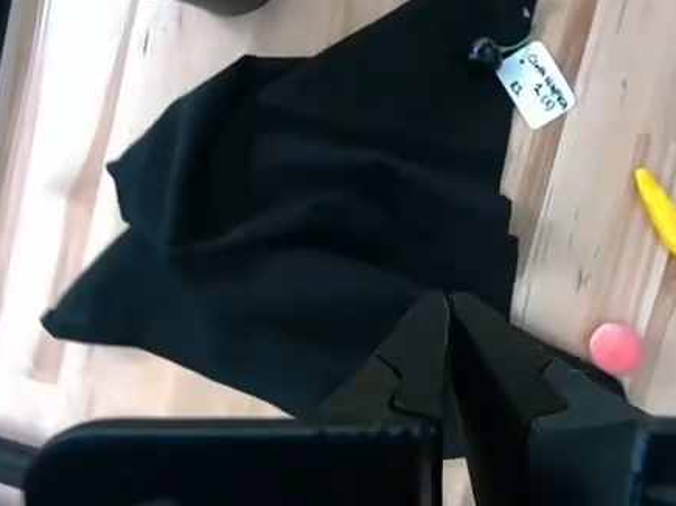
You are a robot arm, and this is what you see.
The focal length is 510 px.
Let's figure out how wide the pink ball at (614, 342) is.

Approximately 1.3 in

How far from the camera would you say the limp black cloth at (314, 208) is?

Approximately 12.5 in

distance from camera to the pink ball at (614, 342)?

Approximately 12.7 in

